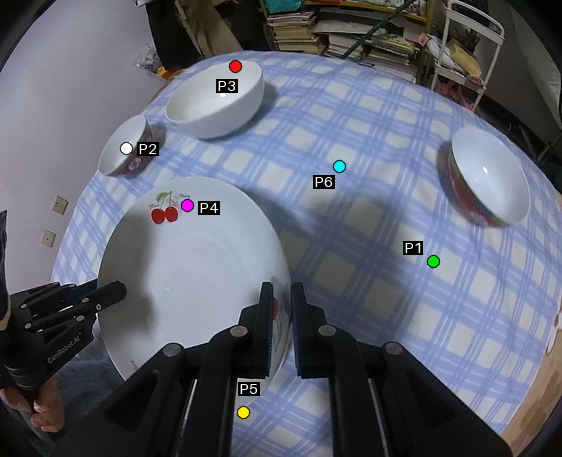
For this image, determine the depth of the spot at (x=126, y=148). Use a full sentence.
The spot at (x=126, y=148) has a depth from the camera of 290 millimeters.
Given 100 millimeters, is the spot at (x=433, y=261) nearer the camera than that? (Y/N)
N
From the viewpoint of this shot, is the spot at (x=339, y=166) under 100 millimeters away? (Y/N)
N
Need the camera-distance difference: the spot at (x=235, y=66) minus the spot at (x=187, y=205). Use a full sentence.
The depth offset of the spot at (x=235, y=66) relative to the spot at (x=187, y=205) is 63 millimeters.
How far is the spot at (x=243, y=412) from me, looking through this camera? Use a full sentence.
In this image, the depth of the spot at (x=243, y=412) is roughly 160 millimeters.
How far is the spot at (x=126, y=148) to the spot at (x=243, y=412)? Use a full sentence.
A straight line from the spot at (x=126, y=148) to the spot at (x=243, y=412) would be 426 millimeters long.
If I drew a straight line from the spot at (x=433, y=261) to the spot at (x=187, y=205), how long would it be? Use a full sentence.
The spot at (x=187, y=205) lies at a distance from the spot at (x=433, y=261) of about 229 millimeters.
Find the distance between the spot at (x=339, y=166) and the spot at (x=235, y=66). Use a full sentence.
distance from the spot at (x=339, y=166) to the spot at (x=235, y=66) is roughly 210 millimeters
